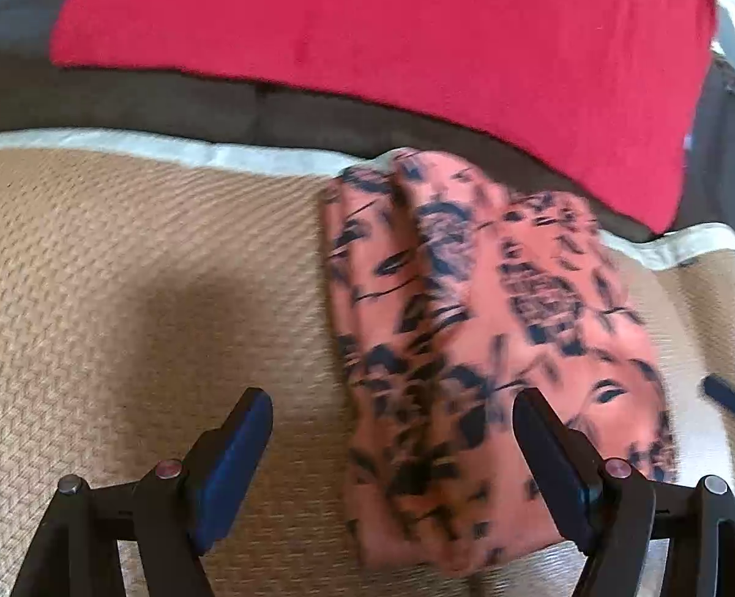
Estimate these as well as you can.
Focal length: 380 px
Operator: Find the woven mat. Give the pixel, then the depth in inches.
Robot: 117,271, 8.3 inches
